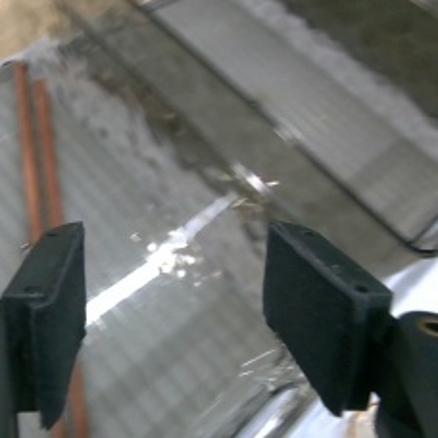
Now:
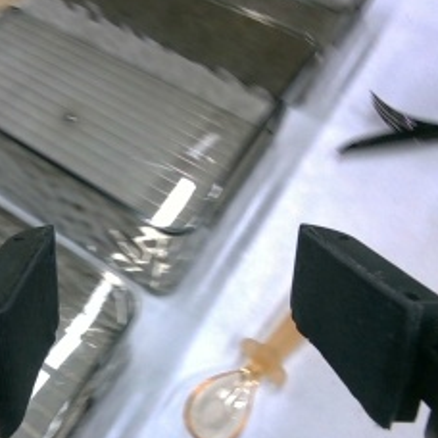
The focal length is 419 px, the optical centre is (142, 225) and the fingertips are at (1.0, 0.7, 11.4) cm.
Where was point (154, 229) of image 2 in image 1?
[398, 239]
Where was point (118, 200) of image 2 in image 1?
[356, 197]
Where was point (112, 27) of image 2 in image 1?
[308, 29]
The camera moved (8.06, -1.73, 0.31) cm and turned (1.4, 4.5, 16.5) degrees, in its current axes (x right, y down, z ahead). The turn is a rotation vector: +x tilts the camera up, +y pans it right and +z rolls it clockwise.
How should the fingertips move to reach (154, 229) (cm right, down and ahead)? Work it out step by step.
Match in image 1: (398, 239)
Lens distortion: small
Corrected for the turn = (398, 239) rotated by (-1.4, -4.5, -16.5) degrees = (350, 183)
Shift in x = 350 - 154 = 196 px
Pixels from centre = 350 - 142 = 208 px
Depth = (focal length * move right - pixels from centre * move ahead) / shift = (419 * 8.06 - 208 * 0.31) / 196 = (3377.14 - 64.48) / 196 = 3312.66 / 196 = 16.9 cm
Right of the camera = (x - centre x) * depth / focal length = (154 - 142) * 16.9 / 419 = 0.5 cm
Down from the camera = (y - centre y) * depth / focal length = (229 - 225) * 16.9 / 419 = 0.2 cm
Offset = (right, down, depth) - fingertips = (0.5, 0.2, 16.9) - (1.0, 0.7, 11.4) = (-0.5, -0.5, 5.5) cm
Would closing now pinch that exact spot? no
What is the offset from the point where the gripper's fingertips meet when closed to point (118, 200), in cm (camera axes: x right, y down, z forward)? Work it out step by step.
Match in image 1: (356, 197)
Lens distortion: small
Corrected for the turn = (356, 197) rotated by (-1.4, -4.5, -16.5) degrees = (301, 155)
Shift in x = 301 - 118 = 183 px
Pixels from centre = 301 - 142 = 159 px
Depth = (focal length * move right - pixels from centre * move ahead) / shift = (419 * 8.06 - 159 * 0.31) / 183 = (3377.14 - 49.29) / 183 = 3327.85 / 183 = 18.2 cm
Right of the camera = (x - centre x) * depth / focal length = (118 - 142) * 18.2 / 419 = -1.0 cm
Down from the camera = (y - centre y) * depth / focal length = (200 - 225) * 18.2 / 419 = -1.1 cm
Offset = (right, down, depth) - fingertips = (-1.0, -1.1, 18.2) - (1.0, 0.7, 11.4) = (-2.0, -1.8, 6.8) cm
Would closing now pinch that exact spot? no
